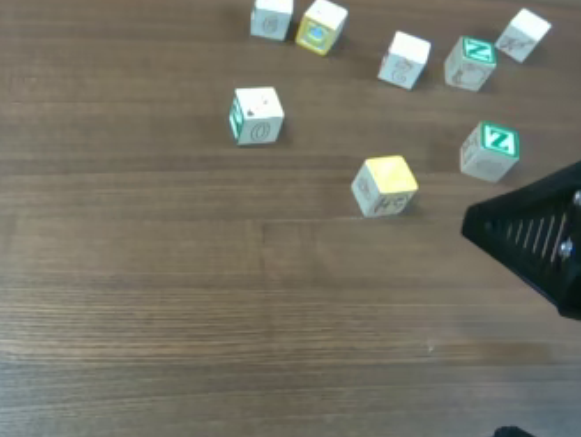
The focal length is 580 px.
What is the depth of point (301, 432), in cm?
32.7
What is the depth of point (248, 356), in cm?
34.5
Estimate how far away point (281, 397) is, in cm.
33.5
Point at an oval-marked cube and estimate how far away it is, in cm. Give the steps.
Location: (382, 186)
Edges: (372, 159), (396, 212)
Span in the image = √((396 − 372)² + (212 − 159)²) = 58 px
Real span ≈ 4.2 cm
Depth = focal length × real span / span in the image = 580 × 4.2 / 58 = 42.0 cm
